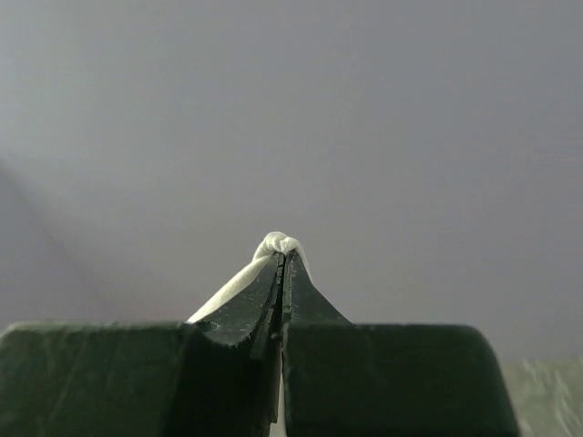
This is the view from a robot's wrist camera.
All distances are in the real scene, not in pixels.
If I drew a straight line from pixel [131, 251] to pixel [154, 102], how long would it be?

386 mm

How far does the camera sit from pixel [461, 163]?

580 mm

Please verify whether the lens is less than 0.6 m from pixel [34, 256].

no

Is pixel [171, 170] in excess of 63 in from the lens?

no

